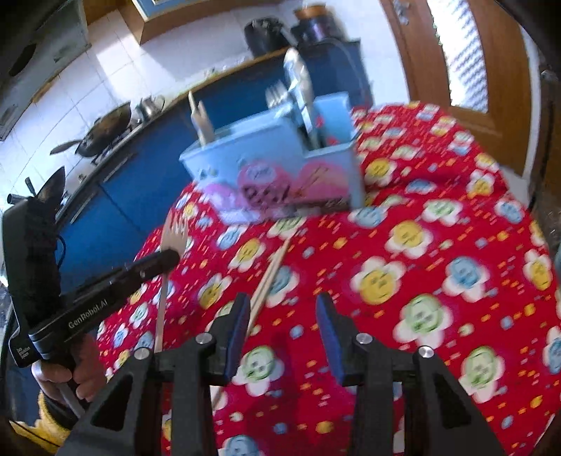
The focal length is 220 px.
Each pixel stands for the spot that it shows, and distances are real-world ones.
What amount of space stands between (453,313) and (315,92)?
115.7 cm

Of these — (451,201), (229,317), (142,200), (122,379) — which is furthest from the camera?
(142,200)

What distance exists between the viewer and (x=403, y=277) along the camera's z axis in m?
0.141

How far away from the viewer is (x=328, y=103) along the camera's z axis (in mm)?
183

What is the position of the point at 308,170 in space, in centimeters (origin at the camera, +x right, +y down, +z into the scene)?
(2.5, -6.7, 18.9)

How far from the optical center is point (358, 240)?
18.1 centimetres

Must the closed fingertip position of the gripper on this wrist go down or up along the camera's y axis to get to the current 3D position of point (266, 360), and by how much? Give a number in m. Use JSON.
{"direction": "down", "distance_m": 0.051}

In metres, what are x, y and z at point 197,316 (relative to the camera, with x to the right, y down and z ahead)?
(-0.086, 0.075, 0.199)

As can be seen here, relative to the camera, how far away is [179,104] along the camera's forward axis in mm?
580

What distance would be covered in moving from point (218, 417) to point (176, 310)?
0.430 ft

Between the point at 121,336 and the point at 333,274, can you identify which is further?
the point at 121,336

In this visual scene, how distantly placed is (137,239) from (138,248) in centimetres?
4.1

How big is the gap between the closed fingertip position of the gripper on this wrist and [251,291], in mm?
71

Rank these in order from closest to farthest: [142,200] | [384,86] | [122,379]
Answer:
[122,379], [142,200], [384,86]

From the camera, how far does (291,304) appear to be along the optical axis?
0.551 feet

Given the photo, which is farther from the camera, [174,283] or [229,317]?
[174,283]

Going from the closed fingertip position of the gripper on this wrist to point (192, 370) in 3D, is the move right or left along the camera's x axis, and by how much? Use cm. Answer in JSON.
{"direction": "left", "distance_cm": 3.1}

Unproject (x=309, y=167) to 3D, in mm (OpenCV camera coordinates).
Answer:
(26, -69, 187)

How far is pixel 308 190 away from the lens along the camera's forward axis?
0.678ft

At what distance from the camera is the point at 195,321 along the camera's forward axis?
0.196 meters

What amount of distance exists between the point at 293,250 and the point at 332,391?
0.130 m

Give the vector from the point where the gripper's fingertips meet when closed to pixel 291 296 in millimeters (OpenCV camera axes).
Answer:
(7, 7, 44)

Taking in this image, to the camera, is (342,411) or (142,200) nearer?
(342,411)

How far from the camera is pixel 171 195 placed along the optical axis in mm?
716

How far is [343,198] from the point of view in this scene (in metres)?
0.206

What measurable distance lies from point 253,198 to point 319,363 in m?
0.174

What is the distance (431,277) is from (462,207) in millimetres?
86
